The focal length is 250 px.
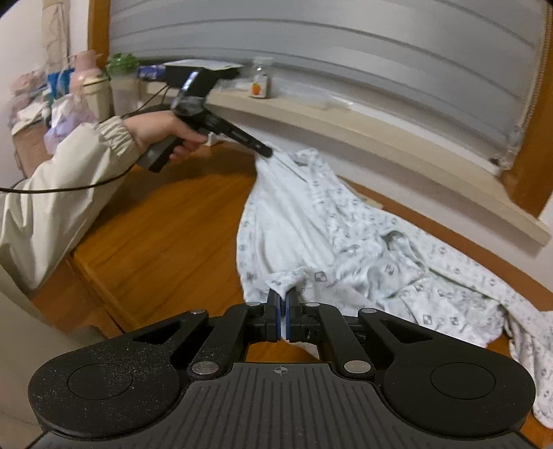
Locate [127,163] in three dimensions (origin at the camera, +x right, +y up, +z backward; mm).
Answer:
(-223, 96, -312)

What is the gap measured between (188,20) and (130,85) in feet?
0.766

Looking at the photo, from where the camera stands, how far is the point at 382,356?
0.065 metres

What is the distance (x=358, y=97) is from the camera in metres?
0.430

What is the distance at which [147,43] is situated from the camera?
55.7 cm

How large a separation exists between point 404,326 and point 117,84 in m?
0.766

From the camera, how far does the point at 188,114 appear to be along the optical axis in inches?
11.99

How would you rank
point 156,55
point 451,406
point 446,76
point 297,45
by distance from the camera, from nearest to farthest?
point 451,406, point 446,76, point 297,45, point 156,55

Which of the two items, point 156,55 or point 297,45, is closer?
point 297,45

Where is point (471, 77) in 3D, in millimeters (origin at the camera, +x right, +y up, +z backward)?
(321, 259, -286)

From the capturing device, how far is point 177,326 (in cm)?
7.7

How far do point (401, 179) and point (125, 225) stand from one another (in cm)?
43.5

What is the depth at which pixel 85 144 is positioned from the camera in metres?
0.251

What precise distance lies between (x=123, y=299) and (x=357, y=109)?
49.6 centimetres

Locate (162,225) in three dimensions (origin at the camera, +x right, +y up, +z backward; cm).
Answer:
(-15.9, 0.7, -31.8)

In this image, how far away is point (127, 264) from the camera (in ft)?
0.857

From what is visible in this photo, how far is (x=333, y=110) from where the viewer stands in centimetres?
43.5

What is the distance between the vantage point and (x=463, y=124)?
1.110 ft

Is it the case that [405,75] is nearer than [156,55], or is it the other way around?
[405,75]

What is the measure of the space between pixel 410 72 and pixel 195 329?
471mm

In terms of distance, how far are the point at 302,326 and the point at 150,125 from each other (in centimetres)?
33.8

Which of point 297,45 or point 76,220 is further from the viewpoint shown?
point 297,45

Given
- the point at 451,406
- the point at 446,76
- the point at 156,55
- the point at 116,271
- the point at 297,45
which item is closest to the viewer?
the point at 451,406
